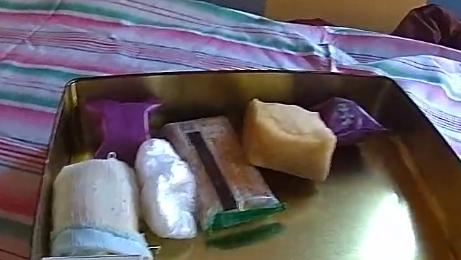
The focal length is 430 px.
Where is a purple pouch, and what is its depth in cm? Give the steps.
Location: (342, 115)
Edge pixels: (335, 98), (363, 139)
Size in the image = √((363 − 335)² + (139 − 98)²) = 50 px
Physical size ≈ 4.0 cm
Distance from the camera = focal length × physical size / size in the image = 430 × 4.0 / 50 = 34.4 cm
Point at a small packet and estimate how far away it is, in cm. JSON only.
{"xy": [234, 194], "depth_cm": 27.8}
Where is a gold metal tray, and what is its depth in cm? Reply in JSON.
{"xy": [401, 217], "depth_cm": 30.8}
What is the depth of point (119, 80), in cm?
31.6
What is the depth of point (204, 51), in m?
0.46
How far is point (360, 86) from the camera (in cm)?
35.7
